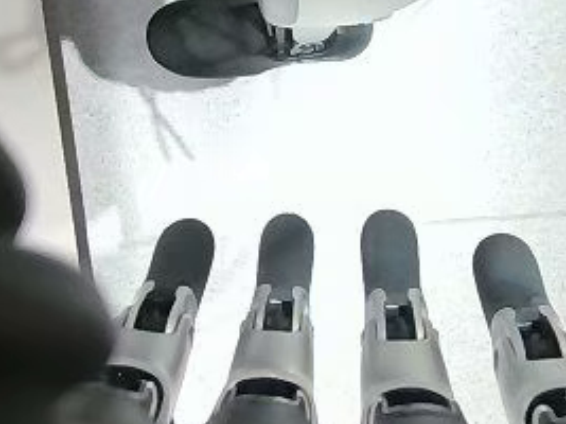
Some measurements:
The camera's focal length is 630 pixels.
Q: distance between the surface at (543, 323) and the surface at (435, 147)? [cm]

Somewhere around 43.1 cm.

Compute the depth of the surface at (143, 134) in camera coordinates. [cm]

The depth is 51.5 cm.

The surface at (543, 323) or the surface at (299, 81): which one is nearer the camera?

The surface at (543, 323).

